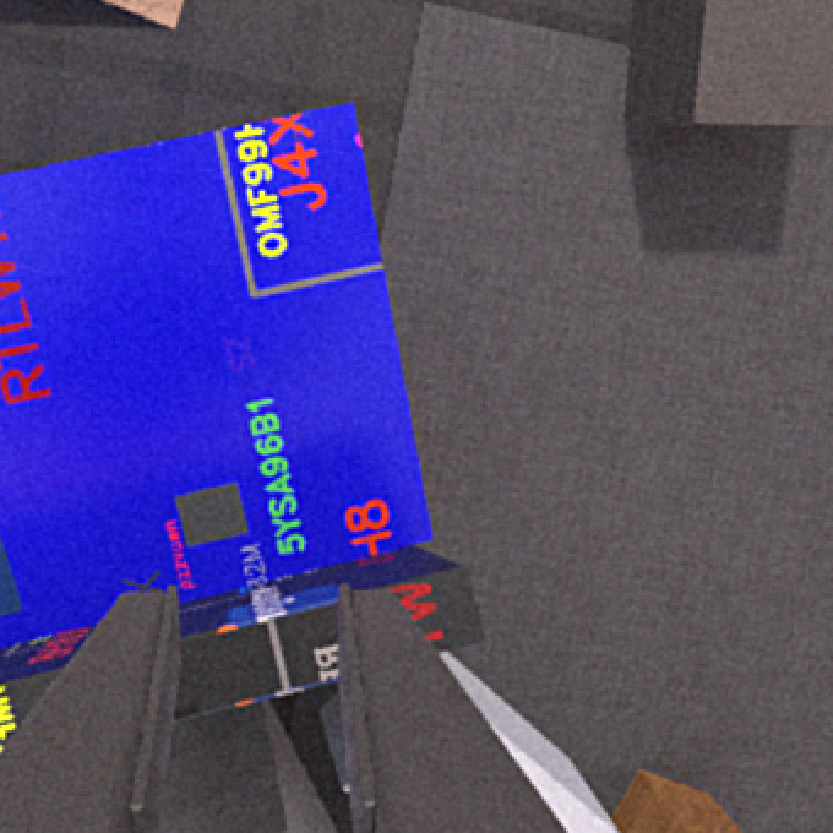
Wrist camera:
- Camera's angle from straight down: 20 degrees
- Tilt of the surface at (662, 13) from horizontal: 90 degrees
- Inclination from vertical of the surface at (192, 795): 0 degrees
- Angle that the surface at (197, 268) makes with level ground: 0 degrees
